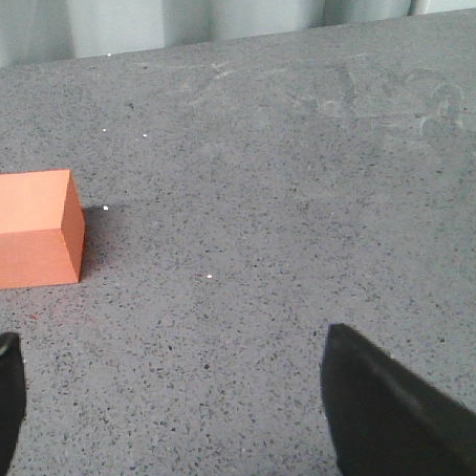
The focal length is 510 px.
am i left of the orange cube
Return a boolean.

False

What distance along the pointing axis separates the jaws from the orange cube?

About 21.4 cm.

